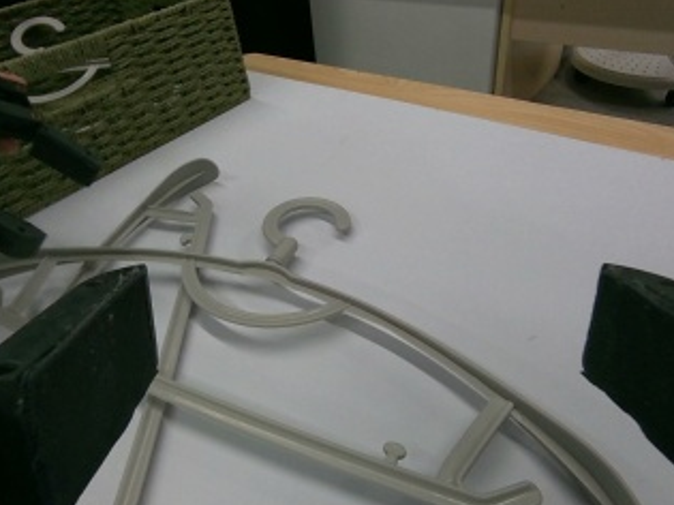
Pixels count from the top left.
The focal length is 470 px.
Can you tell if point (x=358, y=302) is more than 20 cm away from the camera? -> Yep.
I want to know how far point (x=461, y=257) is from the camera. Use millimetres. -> Approximately 310 mm.
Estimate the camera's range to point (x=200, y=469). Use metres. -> Approximately 0.221 m.
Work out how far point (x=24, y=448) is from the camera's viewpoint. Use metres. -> Approximately 0.056 m.
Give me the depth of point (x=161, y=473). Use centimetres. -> Approximately 22.1 cm.
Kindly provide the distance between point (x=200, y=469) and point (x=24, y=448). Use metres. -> Approximately 0.186 m.
